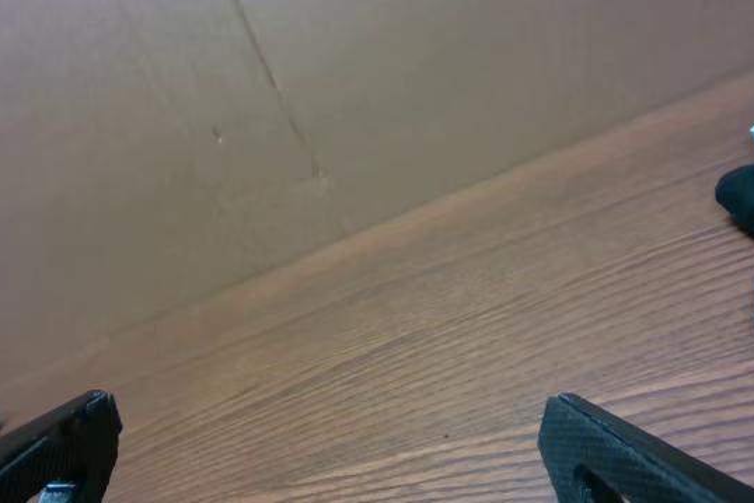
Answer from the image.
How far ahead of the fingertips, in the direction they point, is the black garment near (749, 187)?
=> About 9.4in
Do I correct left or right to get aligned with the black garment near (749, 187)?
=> Right
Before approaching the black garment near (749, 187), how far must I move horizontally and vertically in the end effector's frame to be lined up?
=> Right by 11.6in and down by 0.8in
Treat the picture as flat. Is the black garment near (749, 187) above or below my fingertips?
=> Above
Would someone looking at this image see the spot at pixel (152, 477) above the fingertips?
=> No
